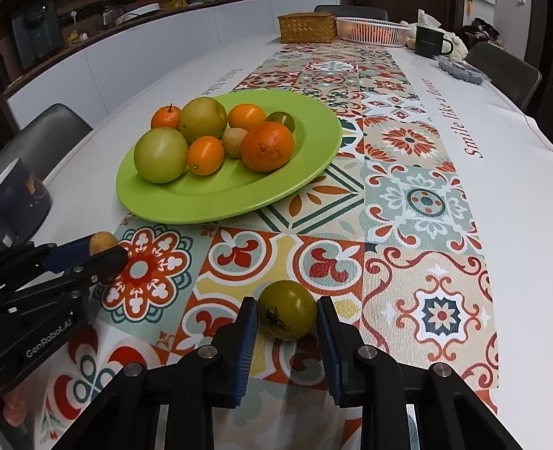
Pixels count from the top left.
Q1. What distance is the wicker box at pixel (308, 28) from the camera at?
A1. about 59 centimeters

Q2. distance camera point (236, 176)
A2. about 20 centimeters

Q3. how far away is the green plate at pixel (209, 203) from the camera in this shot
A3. about 17 centimeters

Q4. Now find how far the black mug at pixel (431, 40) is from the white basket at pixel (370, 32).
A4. about 19 centimeters

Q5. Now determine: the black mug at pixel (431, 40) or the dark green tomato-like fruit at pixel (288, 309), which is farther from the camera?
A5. the black mug

